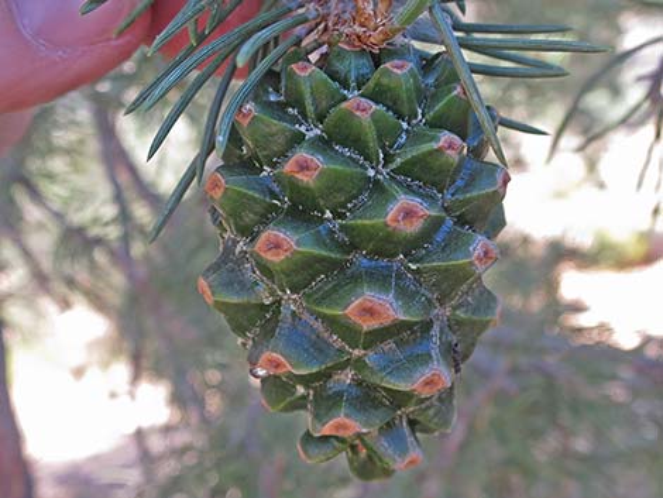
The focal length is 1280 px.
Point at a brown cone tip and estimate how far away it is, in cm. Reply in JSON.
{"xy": [371, 312], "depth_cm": 16.5}
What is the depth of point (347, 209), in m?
0.17
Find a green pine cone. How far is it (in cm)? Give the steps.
Position in the image: (360, 249)
Edges: (360, 50), (360, 477)
Apparent size = 477 - 50 = 427 px
Actual size ≈ 5.7 cm
Distance = focal length × actual size / apparent size = 1280 × 5.7 / 427 = 17.1 cm
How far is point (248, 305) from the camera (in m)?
0.17
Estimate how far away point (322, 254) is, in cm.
16.7
